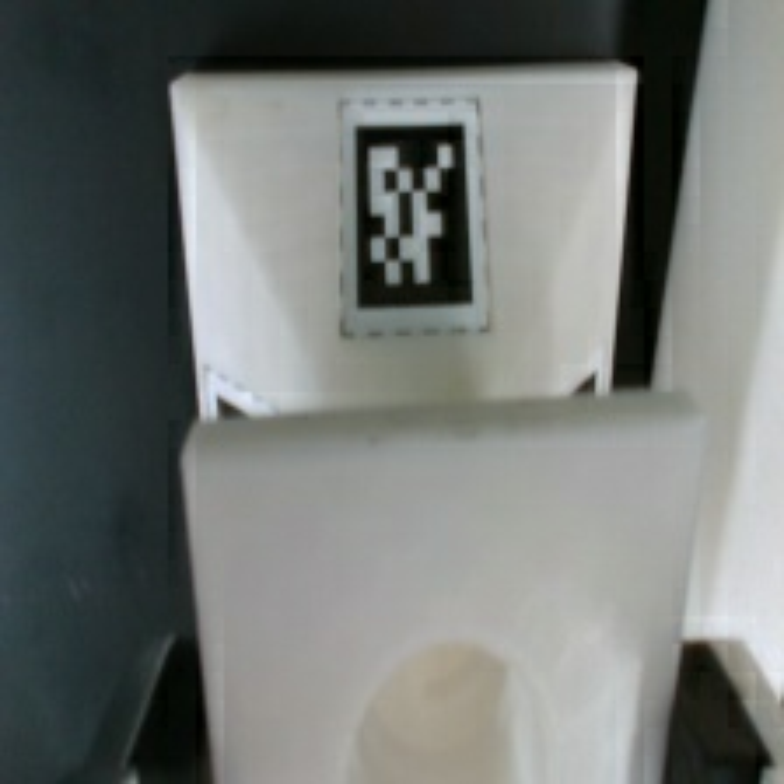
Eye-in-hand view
Operator: Find the true width of the square tag. In millimetres, please. Use a full sentence.
Robot: The width across the square tag works out to 27 millimetres.
